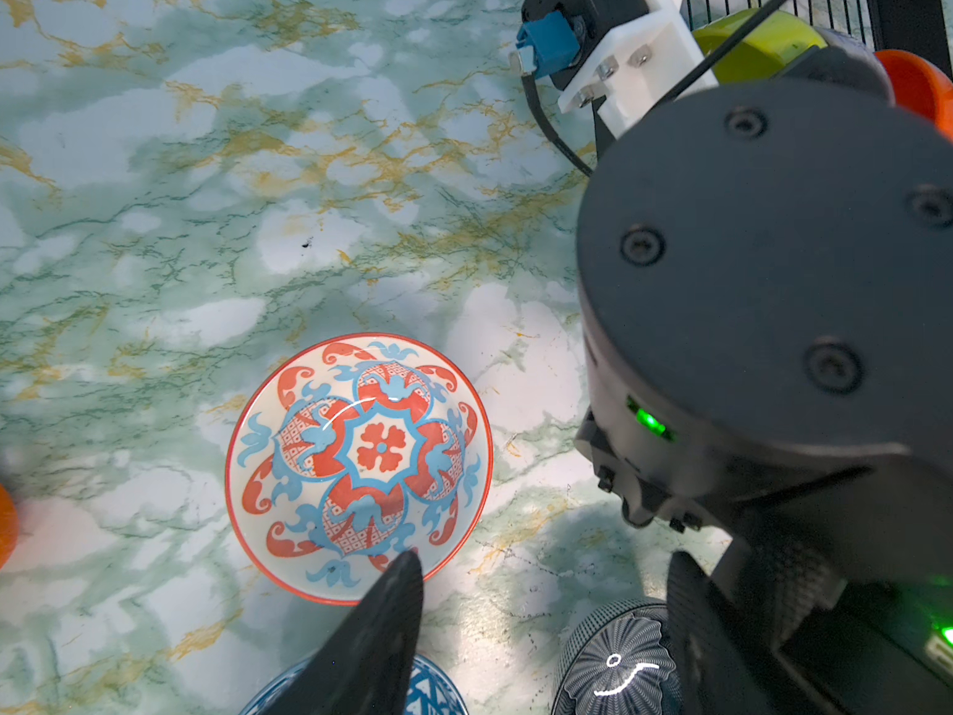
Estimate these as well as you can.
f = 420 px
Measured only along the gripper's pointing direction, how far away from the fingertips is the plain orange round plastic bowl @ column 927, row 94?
Approx. 0.222m.
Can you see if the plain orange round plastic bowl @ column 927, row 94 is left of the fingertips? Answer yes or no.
No.
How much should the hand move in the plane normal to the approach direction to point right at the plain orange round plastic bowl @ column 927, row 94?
Right by 0.235m, up by 0.099m.
